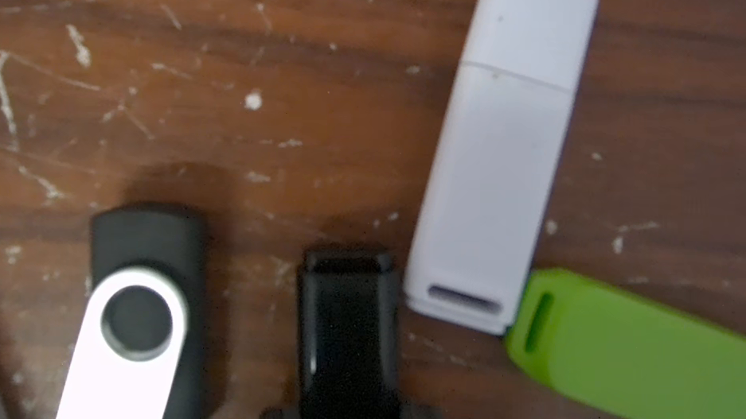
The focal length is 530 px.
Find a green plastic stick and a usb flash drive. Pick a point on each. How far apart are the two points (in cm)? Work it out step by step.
Green plastic stick: pixel (607, 346), depth ≈ 9.3 cm
Usb flash drive: pixel (533, 21), depth ≈ 9.3 cm
Offset across the image ≈ 5.4 cm
Depth offset = 9.3 - 9.3 = 0.0 cm
Distance = √(offset across the image² + depth offset²) = √(5.4² + 0.0²) = 5.4 cm
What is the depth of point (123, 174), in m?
0.100
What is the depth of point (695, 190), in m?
0.101
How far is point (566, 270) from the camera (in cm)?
10.1
